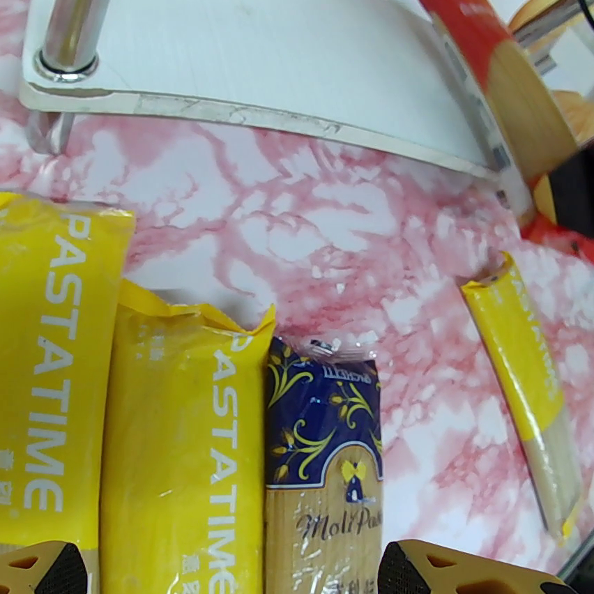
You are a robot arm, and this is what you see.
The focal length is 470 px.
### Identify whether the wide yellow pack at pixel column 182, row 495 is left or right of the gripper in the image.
left

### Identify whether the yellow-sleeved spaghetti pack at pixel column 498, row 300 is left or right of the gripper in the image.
right

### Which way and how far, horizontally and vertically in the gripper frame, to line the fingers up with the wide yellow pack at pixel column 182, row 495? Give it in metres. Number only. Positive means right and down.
-0.011, 0.062

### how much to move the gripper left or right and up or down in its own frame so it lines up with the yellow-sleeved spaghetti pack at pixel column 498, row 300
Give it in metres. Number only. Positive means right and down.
0.239, 0.047

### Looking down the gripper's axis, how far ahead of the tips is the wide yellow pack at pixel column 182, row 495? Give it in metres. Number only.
0.077

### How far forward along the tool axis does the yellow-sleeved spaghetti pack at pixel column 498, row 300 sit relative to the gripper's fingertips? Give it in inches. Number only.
9.8

